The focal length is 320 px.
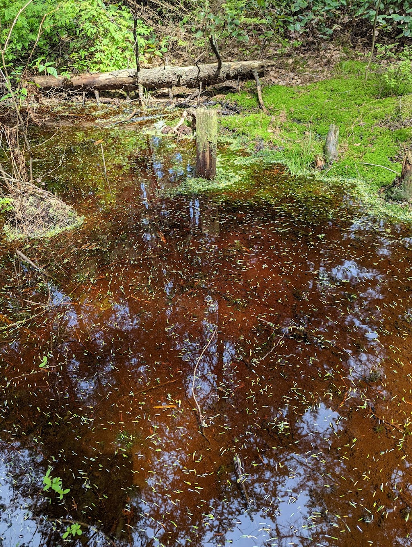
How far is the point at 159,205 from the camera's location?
15.7ft

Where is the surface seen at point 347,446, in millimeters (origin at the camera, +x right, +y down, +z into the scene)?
(884, 1080, 1968)

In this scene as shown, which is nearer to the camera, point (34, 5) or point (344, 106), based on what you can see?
point (344, 106)

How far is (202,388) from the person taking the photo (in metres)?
2.33

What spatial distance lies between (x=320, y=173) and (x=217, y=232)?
269cm

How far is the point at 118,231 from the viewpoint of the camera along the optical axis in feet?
13.8

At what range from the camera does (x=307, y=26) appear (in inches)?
362

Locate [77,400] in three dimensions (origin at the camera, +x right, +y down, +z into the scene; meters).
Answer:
(-0.92, 0.91, 2.26)

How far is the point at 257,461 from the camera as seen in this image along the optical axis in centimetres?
190

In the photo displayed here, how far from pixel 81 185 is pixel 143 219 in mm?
1778

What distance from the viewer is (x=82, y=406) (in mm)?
2223

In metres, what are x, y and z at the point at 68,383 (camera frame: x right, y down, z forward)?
(-1.04, 0.83, 2.38)

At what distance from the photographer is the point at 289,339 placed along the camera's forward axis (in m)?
2.70

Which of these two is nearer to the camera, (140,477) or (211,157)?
(140,477)

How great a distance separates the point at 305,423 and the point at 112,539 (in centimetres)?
129

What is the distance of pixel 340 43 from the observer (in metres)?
8.69

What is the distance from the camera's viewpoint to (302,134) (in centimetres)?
644

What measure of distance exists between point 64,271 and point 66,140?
18.3 ft

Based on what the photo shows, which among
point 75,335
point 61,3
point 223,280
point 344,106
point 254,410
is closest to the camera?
point 254,410

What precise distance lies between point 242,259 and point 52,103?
10265 millimetres

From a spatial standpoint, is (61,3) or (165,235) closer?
(165,235)

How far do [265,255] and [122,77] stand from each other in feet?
30.3

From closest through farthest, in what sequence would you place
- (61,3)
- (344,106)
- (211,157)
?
(211,157) → (344,106) → (61,3)
